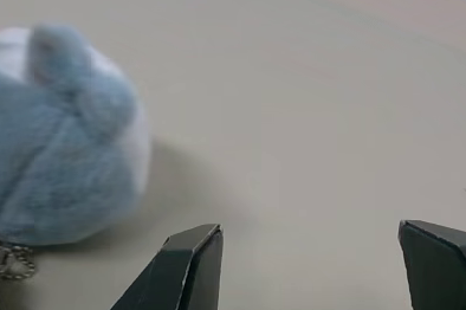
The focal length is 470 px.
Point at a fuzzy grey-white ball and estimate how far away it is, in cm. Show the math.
Pixel: (44, 148)
Opposite edges: (0, 32), (82, 238)
Span in pixels = sqrt((82 - 0)^2 + (238 - 32)^2) = 222 px
Physical span ≈ 7.0 cm
Depth = focal length * physical span / span in pixels = 470 * 7.0 / 222 = 14.8 cm
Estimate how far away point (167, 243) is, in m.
0.084
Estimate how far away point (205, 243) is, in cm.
8.7
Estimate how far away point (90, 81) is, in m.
0.137
